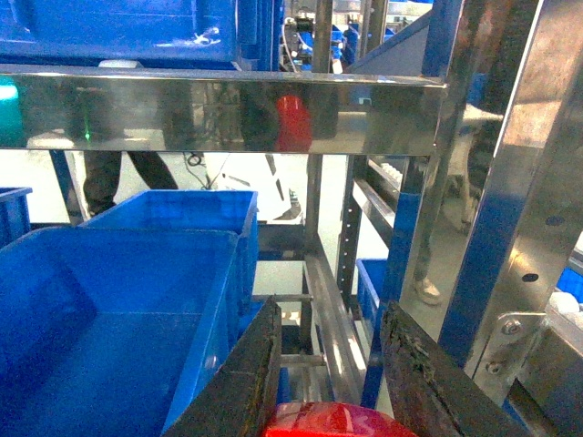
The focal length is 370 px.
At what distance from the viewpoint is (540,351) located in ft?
0.984

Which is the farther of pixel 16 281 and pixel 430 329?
pixel 16 281

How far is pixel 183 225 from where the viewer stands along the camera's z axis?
3.375 ft

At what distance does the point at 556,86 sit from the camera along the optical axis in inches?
8.23

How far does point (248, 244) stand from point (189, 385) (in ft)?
1.430

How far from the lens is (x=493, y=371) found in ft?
1.056

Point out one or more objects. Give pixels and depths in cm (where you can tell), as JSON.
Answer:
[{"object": "red block", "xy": [332, 421], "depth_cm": 7.6}, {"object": "shelf", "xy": [229, 109]}]

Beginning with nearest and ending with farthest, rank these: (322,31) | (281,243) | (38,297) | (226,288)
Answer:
(226,288) < (38,297) < (322,31) < (281,243)

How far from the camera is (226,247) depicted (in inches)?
21.63

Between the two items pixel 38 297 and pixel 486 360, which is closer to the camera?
pixel 486 360

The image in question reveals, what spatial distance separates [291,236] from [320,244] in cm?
13.8

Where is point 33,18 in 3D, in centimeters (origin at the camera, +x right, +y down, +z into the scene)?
(-15.5, -12.4, 21.5)

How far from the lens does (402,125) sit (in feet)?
0.619

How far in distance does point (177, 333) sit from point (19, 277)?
24.2 centimetres

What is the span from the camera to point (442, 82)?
0.182 m

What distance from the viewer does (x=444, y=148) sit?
19.5cm

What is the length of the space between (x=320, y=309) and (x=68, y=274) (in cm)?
45.9

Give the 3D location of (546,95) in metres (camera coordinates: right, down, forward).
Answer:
(0.150, -0.080, 0.216)
